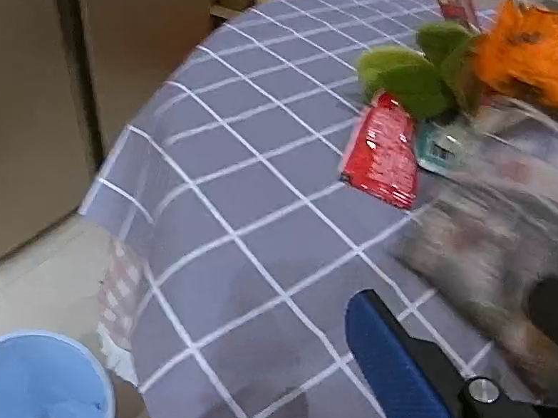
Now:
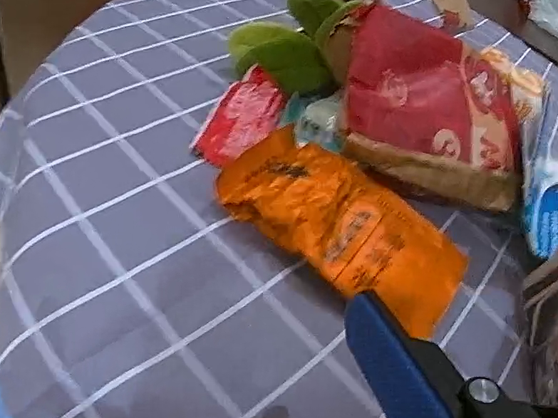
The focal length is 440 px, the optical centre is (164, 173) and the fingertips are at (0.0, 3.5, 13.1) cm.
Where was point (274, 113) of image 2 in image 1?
[410, 138]
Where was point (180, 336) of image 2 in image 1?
[340, 353]
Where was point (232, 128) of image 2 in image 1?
[375, 152]
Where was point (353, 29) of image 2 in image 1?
[476, 57]
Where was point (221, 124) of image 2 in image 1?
[364, 148]
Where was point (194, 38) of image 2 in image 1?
[316, 61]
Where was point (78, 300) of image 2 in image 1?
[240, 319]
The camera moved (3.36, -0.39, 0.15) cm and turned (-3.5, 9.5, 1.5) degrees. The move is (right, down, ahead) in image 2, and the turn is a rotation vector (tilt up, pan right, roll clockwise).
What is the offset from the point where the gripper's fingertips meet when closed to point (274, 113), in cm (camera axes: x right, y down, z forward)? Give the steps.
In image 1: (410, 138)
Lens distortion: too large to triangulate
Depth ≈ 20.9 cm
Right of the camera ≈ 5.4 cm
Down from the camera ≈ -2.9 cm
Offset = (right, down, depth) − fingertips = (5.4, -2.9, 20.9) − (0.0, 3.5, 13.1) = (5.4, -6.4, 7.8) cm
Would the fingertips close on that exact spot? no
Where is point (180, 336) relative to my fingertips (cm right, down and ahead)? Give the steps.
In image 1: (340, 353)
Lens distortion: too large to triangulate
Depth ≈ 14.2 cm
Right of the camera ≈ 0.6 cm
Down from the camera ≈ 5.5 cm
Offset = (right, down, depth) − fingertips = (0.6, 5.5, 14.2) − (0.0, 3.5, 13.1) = (0.6, 2.0, 1.1) cm
Would the fingertips close on that exact spot? no
